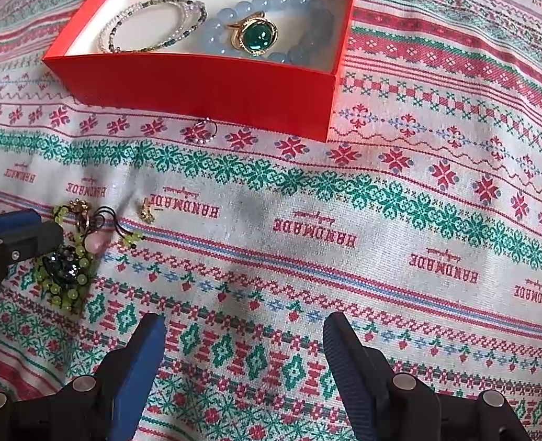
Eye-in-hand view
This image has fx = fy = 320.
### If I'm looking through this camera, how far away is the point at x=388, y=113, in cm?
17.8 centimetres.

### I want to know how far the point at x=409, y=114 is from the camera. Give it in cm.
17.6 centimetres.

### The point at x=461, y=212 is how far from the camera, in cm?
15.3 centimetres.

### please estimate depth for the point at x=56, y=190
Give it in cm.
17.9 centimetres.

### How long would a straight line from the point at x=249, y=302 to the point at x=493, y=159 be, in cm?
16.4 centimetres.

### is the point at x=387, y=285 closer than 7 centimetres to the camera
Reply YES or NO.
NO.

